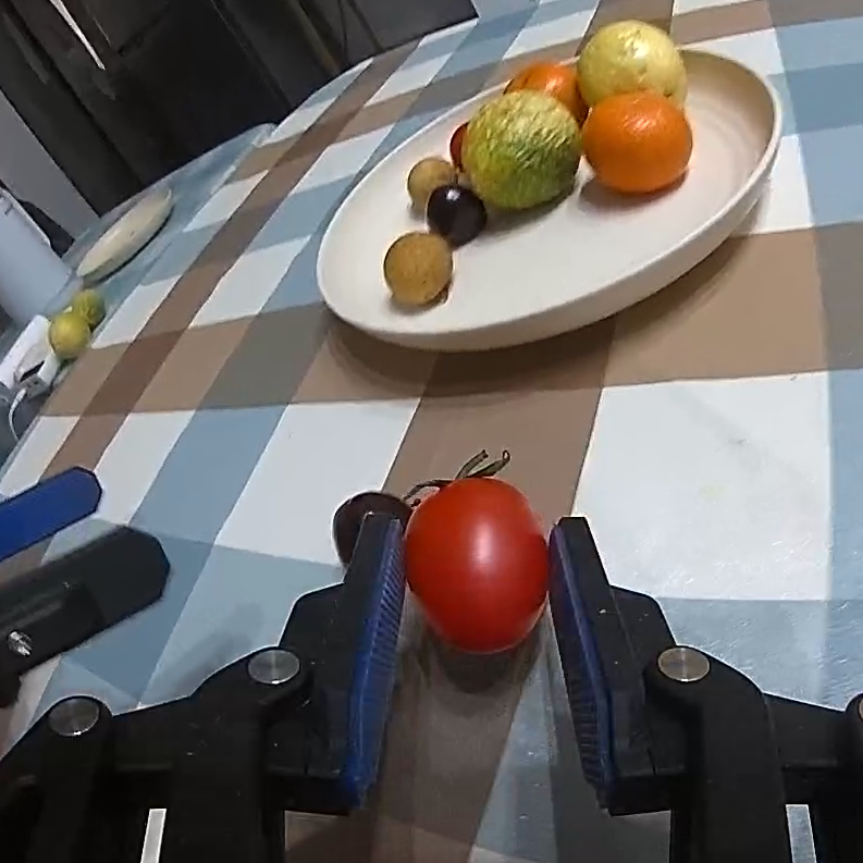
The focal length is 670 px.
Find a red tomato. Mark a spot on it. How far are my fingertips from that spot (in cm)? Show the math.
Where the fingertips would meet: at (479, 562), depth ≈ 12.9 cm
Red tomato: at (475, 540), depth ≈ 11.9 cm
Forward = object depth - fingertip depth = 11.9 - 12.9 = -1.0 cm
Right of the fingertips ≈ -0.1 cm
Down from the fingertips ≈ -0.7 cm
Distance = √(forward² + right² + down²) = √((-1.0)² + (-0.1)² + (-0.7)²) = 1.2 cm
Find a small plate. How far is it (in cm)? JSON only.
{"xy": [148, 211], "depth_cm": 93.9}
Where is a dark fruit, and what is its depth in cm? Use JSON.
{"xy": [456, 211], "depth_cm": 26.9}
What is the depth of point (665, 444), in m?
0.172
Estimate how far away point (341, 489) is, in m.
0.217
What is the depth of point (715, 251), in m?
0.213
